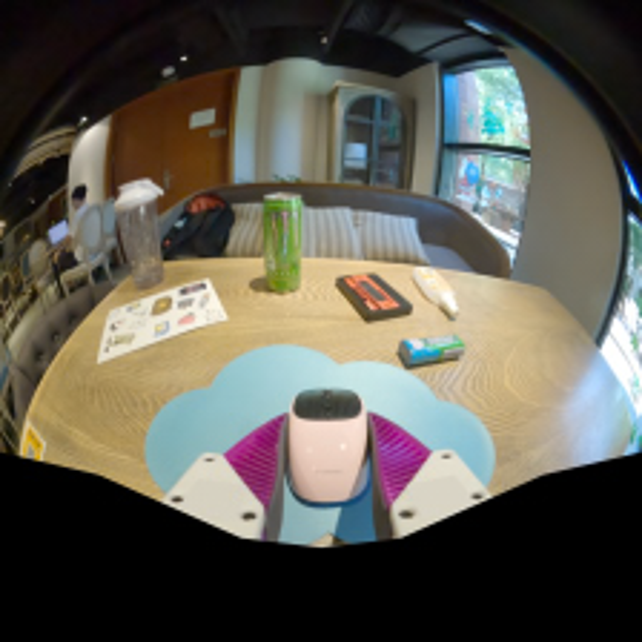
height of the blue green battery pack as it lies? about 2.1 cm
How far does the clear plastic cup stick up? about 20.1 cm
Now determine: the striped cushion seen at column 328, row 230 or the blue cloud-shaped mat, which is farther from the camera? the striped cushion
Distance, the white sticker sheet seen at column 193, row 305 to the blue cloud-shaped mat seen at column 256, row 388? about 20.6 cm
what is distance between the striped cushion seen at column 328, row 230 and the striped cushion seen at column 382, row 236 about 26.3 cm
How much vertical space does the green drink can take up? about 14.6 cm
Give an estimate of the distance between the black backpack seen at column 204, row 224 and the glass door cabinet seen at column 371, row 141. about 195.0 cm
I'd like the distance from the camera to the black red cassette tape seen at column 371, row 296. about 37.4 cm
